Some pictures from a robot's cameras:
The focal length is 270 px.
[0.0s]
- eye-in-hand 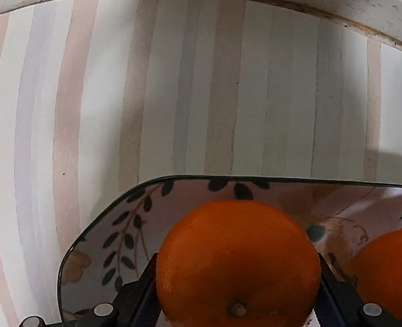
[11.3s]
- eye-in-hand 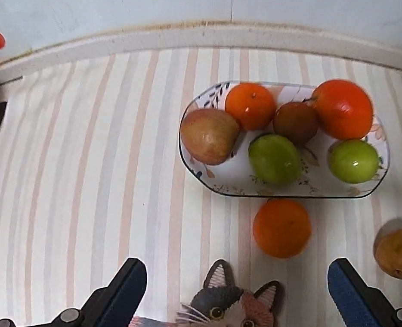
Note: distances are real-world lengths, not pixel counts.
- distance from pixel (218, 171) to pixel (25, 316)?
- About 13.9 inches
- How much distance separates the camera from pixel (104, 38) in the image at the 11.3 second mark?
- About 15.1 inches
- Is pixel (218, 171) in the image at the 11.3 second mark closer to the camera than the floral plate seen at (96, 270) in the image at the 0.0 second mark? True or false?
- False
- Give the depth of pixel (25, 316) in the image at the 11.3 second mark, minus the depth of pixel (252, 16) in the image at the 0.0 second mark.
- 5.9 inches
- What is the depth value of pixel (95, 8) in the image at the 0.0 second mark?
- About 4.7 inches
